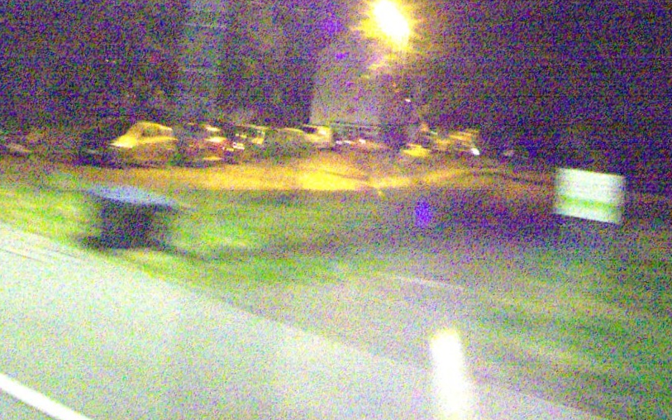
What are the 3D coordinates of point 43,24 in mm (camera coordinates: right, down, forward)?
(-11598, -7108, 32443)

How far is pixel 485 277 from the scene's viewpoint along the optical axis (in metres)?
10.8

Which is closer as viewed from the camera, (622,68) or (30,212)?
(30,212)

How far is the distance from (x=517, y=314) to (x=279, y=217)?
6.05 meters

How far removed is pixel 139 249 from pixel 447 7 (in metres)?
32.8

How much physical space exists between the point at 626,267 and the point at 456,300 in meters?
4.10

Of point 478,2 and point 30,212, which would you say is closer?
point 30,212

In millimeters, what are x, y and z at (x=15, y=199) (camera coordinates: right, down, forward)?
(-4943, -171, 12816)

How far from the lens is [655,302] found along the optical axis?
9.58m

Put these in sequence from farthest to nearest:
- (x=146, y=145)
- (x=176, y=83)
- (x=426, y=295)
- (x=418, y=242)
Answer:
(x=176, y=83), (x=146, y=145), (x=418, y=242), (x=426, y=295)

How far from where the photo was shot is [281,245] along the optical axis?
1074cm

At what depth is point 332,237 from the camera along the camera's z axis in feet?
39.0

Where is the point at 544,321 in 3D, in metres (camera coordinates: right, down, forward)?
(2.04, 1.04, 7.98)

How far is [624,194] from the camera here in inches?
875

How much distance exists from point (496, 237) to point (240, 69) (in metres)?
41.3

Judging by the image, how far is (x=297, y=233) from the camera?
12.0 meters

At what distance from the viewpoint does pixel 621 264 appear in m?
12.2

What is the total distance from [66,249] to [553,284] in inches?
230

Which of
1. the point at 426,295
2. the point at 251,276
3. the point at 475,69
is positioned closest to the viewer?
the point at 251,276

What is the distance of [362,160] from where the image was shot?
930 inches

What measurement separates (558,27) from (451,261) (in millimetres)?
31095

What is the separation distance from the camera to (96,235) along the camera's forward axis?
964 cm

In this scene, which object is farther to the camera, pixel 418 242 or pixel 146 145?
pixel 146 145
